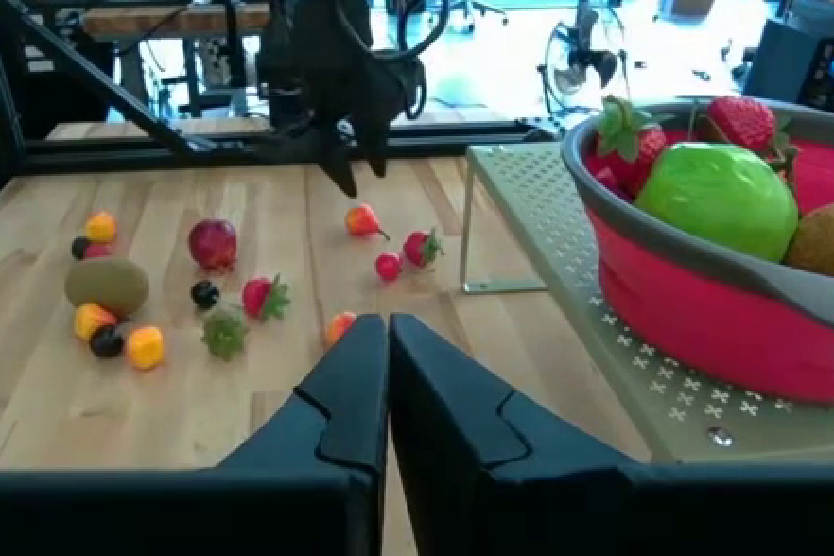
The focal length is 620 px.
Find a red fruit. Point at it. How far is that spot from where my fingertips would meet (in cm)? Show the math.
Where the fingertips would meet: at (401, 350), depth ≈ 10.9 cm
Red fruit: at (212, 237), depth ≈ 58.2 cm
Ahead = object depth − fingertip depth = 58.2 − 10.9 = 47.3 cm
Right of the fingertips ≈ -13.2 cm
Down from the fingertips ≈ -2.6 cm
Straight-line distance = √(ahead² + right² + down²) = √(47.3² + (-13.2)² + (-2.6)²) = 49.2 cm
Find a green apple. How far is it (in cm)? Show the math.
Pixel: (715, 191)
Opposite edges: (655, 166), (797, 223)
Apparent span = √((797 − 655)² + (223 − 166)²) = 153 px
Actual span ≈ 6.5 cm
Distance = focal length × actual span / apparent span = 620 × 6.5 / 153 = 26.3 cm
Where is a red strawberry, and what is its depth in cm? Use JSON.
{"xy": [422, 246], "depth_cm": 59.0}
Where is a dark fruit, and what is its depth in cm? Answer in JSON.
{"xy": [203, 292], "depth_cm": 53.4}
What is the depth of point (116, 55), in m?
1.694
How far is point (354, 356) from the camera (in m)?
0.087
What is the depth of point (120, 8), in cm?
171.7
